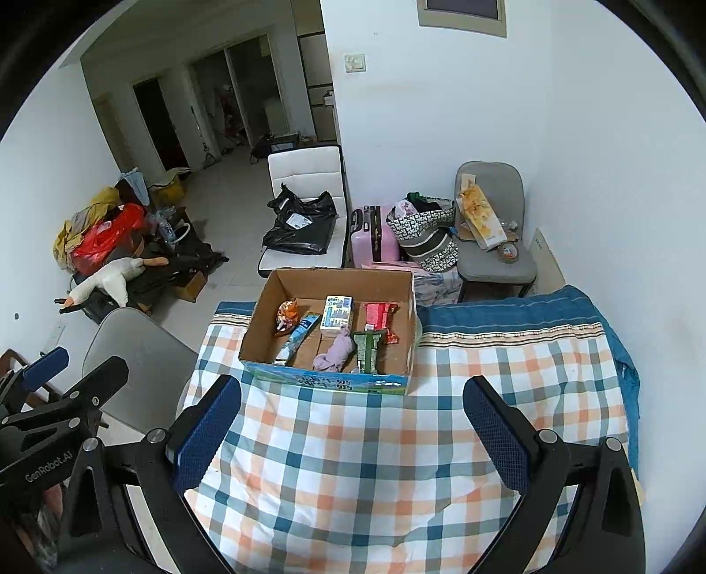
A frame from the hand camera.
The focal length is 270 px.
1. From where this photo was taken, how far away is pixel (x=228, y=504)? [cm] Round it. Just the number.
40
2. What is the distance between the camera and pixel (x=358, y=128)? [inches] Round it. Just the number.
45
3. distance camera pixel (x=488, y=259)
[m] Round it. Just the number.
1.19
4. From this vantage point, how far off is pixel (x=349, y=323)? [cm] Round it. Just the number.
63
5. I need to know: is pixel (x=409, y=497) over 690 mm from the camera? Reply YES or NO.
NO
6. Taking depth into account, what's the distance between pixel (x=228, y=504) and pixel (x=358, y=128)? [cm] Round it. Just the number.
148
